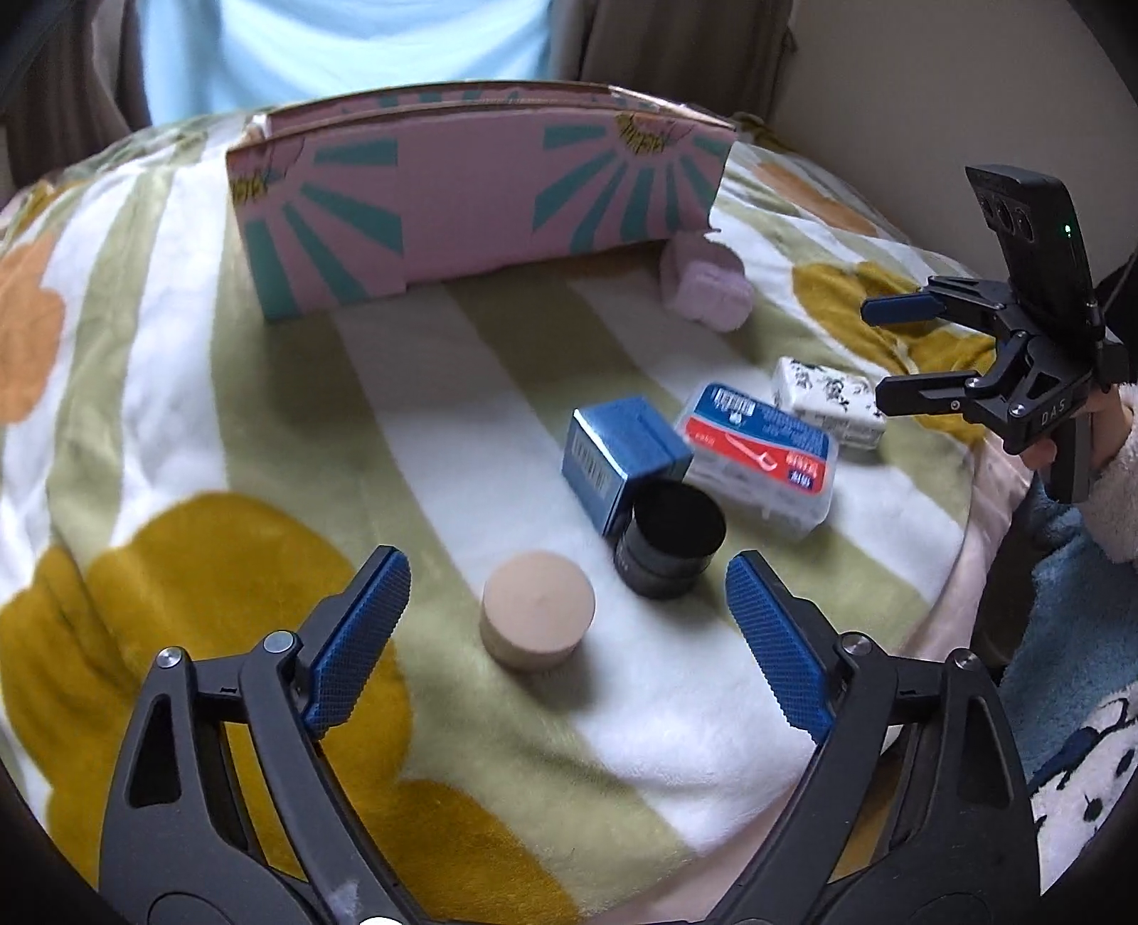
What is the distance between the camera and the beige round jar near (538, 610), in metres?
It's roughly 0.116 metres from the lens.
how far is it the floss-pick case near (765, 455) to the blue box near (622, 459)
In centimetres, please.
Roughly 6.7 centimetres.
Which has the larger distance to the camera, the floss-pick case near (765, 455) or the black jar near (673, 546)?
The floss-pick case is deeper.
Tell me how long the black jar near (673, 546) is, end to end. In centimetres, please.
Approximately 4.4 centimetres.
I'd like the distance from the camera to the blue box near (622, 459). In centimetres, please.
Approximately 15.3 centimetres.
